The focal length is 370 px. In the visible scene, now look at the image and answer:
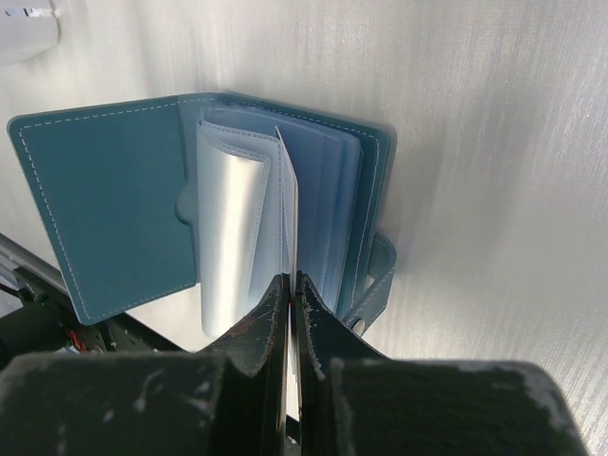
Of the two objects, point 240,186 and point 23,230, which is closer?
point 240,186

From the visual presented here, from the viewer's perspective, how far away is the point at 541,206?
11.1 cm

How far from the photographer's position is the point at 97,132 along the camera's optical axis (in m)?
0.140

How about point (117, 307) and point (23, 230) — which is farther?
point (23, 230)

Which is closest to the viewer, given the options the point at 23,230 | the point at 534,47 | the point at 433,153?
the point at 534,47

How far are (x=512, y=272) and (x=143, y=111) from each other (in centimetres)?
14.9

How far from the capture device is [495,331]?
136 mm

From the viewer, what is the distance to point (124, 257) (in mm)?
170

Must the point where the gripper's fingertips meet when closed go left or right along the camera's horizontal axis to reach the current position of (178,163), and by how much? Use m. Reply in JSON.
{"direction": "left", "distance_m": 0.052}

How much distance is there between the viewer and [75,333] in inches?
16.22

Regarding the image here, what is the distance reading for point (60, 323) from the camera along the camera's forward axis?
0.413m

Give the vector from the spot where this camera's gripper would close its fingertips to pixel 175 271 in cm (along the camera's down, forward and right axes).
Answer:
(0.0, 4.0, -6.2)

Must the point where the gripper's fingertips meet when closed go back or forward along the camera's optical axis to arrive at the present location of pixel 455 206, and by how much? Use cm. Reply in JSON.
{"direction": "back", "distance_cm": 2.3}

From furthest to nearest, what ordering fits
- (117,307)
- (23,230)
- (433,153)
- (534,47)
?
(23,230)
(117,307)
(433,153)
(534,47)

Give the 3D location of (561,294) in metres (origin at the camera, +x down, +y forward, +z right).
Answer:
(0.020, 0.118, 0.082)

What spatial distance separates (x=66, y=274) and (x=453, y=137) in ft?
0.528

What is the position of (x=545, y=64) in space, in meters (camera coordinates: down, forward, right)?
(-0.044, 0.096, 0.063)

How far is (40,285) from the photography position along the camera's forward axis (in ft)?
1.393

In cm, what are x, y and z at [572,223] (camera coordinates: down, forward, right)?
(-0.2, 10.8, 7.9)

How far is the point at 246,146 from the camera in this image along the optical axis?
0.134 m

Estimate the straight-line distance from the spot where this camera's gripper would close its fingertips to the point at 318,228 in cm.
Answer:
2.4

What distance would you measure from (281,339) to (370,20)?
100mm

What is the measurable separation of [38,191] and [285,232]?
3.65 inches

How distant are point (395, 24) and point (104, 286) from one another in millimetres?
160

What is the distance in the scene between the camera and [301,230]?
0.146 m

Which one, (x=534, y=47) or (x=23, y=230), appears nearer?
(x=534, y=47)

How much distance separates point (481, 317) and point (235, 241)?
0.098 m
